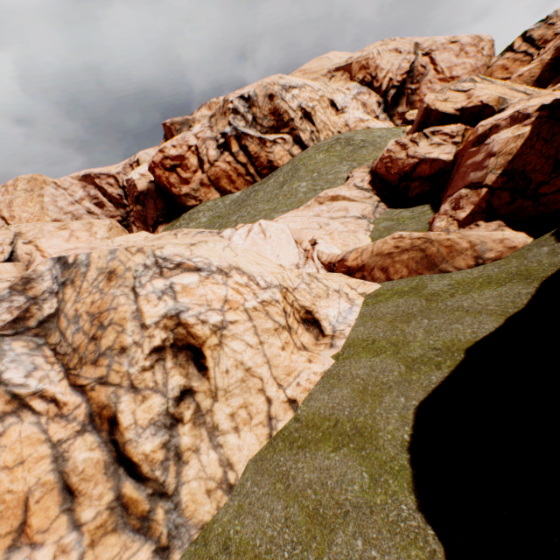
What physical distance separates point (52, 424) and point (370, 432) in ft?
23.4

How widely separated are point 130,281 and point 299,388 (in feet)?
19.0

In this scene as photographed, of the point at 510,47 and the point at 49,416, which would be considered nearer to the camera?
the point at 49,416

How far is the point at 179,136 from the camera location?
46.5 meters

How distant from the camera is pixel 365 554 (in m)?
4.64

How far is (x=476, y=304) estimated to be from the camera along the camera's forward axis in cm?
828

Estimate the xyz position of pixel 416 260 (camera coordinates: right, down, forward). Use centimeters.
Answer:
(553, -80, 1138)

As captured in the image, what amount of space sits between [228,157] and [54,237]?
1049 inches

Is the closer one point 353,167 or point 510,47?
point 353,167

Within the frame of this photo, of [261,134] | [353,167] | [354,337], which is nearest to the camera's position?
[354,337]

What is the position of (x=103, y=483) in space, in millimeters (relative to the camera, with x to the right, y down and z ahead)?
(-3849, 4442, 6113)

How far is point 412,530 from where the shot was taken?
4.61 meters

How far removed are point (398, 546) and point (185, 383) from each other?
540 cm

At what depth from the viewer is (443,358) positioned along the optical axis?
7.33 m

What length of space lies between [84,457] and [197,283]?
15.5ft

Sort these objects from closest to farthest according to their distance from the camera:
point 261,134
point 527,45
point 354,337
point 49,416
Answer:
point 49,416 < point 354,337 < point 261,134 < point 527,45

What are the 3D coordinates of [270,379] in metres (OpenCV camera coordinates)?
(-0.27, 2.94, 8.29)

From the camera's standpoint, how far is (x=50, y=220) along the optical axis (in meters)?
65.4

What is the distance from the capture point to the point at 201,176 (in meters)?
45.5

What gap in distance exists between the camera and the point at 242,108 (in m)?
45.2

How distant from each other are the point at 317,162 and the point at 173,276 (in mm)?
33046

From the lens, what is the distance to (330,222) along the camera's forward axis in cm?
1988
